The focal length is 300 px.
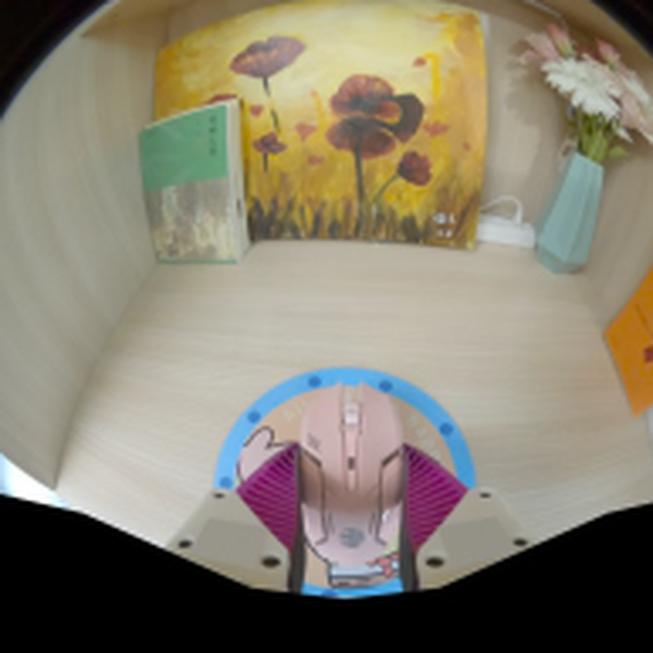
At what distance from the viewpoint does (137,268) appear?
1.302ft

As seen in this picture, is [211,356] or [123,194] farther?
[123,194]

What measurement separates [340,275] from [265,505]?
0.314 m

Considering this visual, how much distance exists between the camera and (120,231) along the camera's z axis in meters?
0.343

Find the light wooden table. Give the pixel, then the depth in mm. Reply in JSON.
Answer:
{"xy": [153, 353], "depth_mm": 317}

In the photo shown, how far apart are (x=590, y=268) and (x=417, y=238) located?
321mm

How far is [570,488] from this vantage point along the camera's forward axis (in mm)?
165

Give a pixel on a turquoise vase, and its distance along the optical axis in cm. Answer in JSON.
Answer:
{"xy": [573, 208], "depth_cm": 26.8}

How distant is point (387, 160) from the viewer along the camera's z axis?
13.21 inches

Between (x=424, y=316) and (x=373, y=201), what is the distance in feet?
0.570

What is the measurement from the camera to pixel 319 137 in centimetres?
33.1

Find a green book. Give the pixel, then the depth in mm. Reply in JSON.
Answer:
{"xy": [194, 181], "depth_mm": 352}

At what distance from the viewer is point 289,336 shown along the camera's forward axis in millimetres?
317

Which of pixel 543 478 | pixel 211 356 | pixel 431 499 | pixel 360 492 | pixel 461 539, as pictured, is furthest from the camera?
pixel 211 356

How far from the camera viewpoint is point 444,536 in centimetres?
6.8

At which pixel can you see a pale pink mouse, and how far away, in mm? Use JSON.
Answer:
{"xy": [346, 495], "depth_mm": 121}

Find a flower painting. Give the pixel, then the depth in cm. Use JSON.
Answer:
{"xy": [340, 123], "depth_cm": 31.5}

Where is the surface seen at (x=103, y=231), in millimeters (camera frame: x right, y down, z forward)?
(-317, -133, 307)

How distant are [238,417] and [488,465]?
22.7 cm

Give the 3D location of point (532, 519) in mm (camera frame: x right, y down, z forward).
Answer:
(171, 164, 159)

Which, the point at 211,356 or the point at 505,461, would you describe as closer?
the point at 505,461

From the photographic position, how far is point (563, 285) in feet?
1.106
